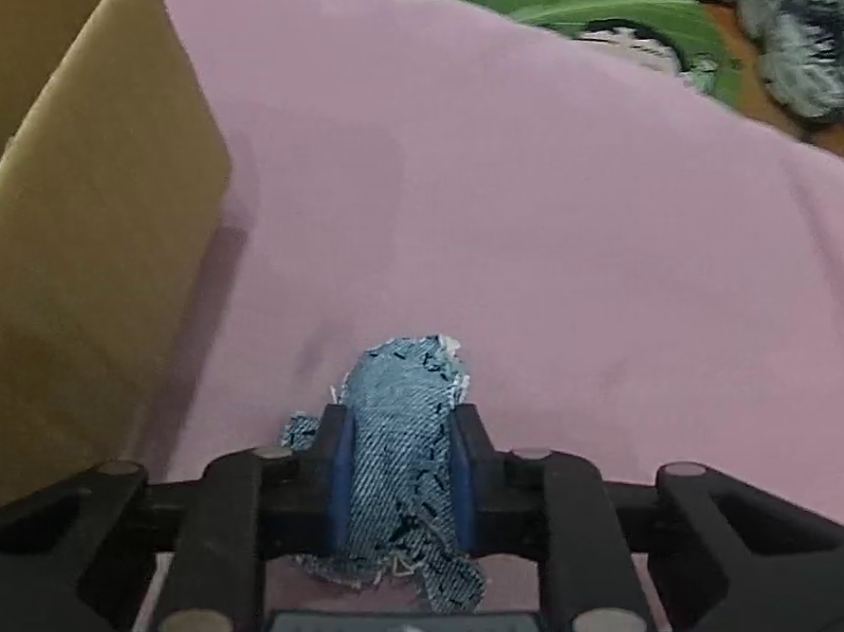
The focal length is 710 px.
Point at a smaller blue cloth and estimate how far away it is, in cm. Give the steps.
Pixel: (402, 389)
Edge pixels: (375, 348), (392, 573)
Size in the image = sqrt((392 - 375)^2 + (573 - 348)^2) = 226 px
True size ≈ 5.0 cm
Depth = focal length * true size / size in the image = 710 * 5.0 / 226 = 15.7 cm
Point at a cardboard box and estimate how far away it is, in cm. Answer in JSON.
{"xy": [118, 214], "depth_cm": 13.1}
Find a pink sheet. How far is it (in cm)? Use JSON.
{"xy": [655, 278], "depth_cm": 20.6}
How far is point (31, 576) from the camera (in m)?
0.06
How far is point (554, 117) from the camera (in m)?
0.23
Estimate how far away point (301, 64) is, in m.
0.23
